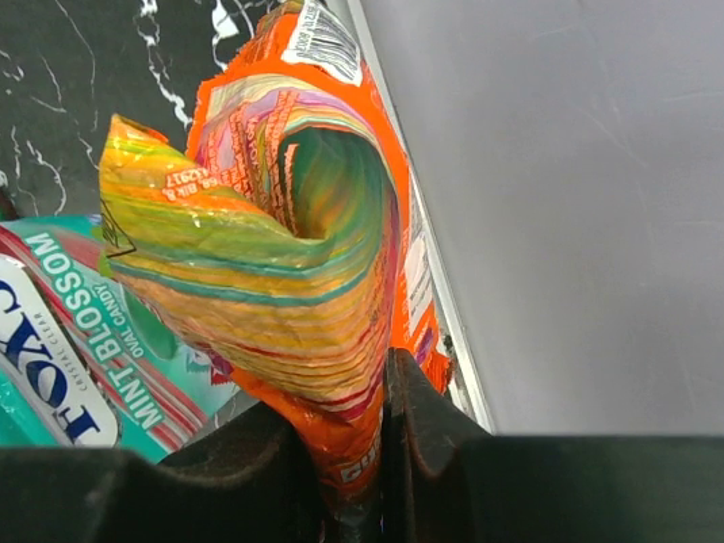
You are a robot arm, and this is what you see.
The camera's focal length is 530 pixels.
> From the camera, how far is the teal mint packet at <62, 333>? Tell me briefly.
8.8 in.
> From the camera, how far is the orange striped snack packet at <306, 239>? Tell me briefly.
3.2 in.
> From the camera, how far is pixel <716, 58>? Tell me briefly.
8.0 in.
> From the camera, how far is pixel <592, 201>? Tell me briefly.
11.0 in.
> From the camera, how far is pixel <712, 370>? Tell me briefly.
9.6 in.
> From the camera, how far is pixel <380, 534>? Tell me briefly.
4.5 in.
> So how far away from us is pixel <222, 343> in this picture? Tell me briefly.
Around 3.3 in.
